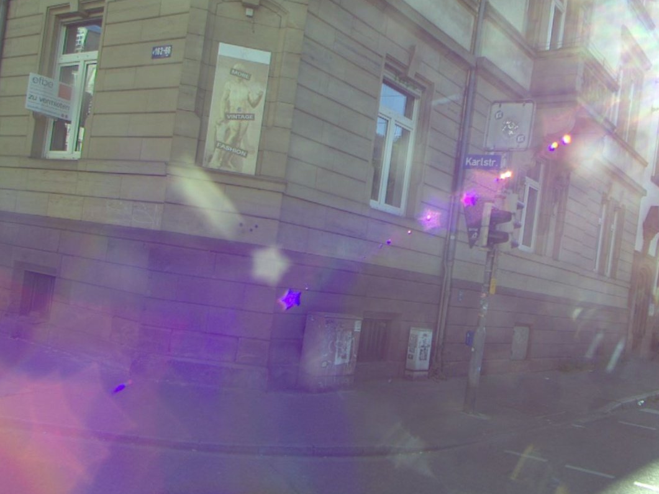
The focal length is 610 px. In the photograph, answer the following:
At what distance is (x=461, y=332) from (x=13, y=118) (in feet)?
26.7

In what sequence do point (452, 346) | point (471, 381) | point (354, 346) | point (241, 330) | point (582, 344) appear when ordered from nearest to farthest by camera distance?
point (241, 330) < point (354, 346) < point (471, 381) < point (452, 346) < point (582, 344)

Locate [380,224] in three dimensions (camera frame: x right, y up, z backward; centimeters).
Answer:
(79, 33, -935)

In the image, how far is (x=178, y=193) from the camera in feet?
24.4

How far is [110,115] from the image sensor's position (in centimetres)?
835

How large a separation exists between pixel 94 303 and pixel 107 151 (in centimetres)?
194

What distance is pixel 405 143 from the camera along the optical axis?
1048 centimetres

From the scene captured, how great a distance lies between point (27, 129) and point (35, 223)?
4.92ft

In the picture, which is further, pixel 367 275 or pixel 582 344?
pixel 582 344

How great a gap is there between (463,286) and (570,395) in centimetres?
252

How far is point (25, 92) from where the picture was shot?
31.2ft

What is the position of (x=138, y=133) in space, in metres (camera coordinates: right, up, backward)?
(-2.45, 1.40, -8.00)

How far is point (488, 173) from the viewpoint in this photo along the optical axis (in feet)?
37.8

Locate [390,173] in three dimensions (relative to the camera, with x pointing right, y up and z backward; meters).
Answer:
(0.99, 1.13, -9.85)

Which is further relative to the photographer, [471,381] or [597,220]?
[597,220]

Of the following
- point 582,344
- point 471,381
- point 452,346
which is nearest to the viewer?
point 471,381

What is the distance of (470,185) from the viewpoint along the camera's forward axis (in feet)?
30.3

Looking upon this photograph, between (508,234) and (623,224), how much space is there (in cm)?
1216

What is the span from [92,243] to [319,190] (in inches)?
122

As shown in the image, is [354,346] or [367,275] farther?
[367,275]

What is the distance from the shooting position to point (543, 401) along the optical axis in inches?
363

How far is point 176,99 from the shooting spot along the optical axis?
7.71m

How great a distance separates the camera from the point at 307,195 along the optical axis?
8.11m
